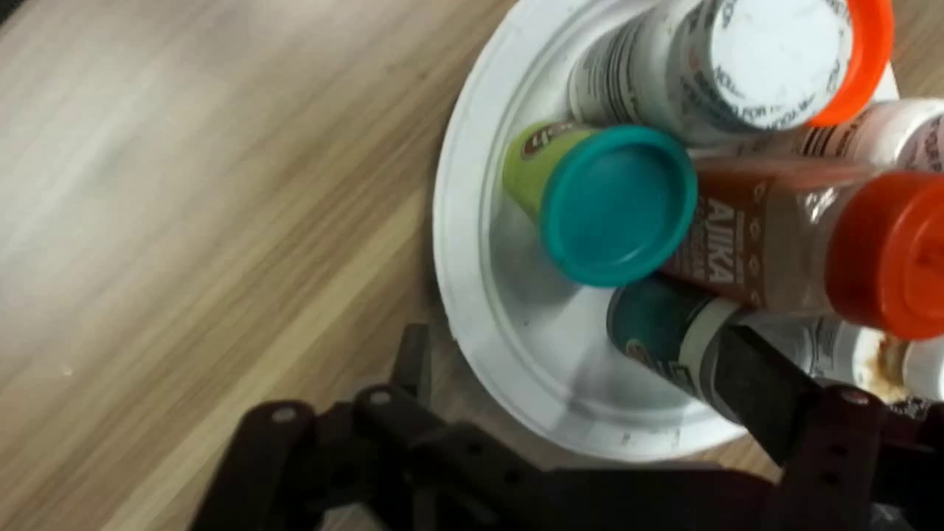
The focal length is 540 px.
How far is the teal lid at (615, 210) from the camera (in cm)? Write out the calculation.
Real span ≈ 4.8 cm
Edge pixels: (585, 283), (649, 129)
Span in pixels = √((649 − 585)² + (283 − 129)²) = 167 px
Distance from the camera = focal length × real span ÷ span in pixels = 540 × 4.8 ÷ 167 = 15.5 cm
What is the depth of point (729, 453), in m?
0.279
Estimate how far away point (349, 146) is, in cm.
18.8
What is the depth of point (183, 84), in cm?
16.9
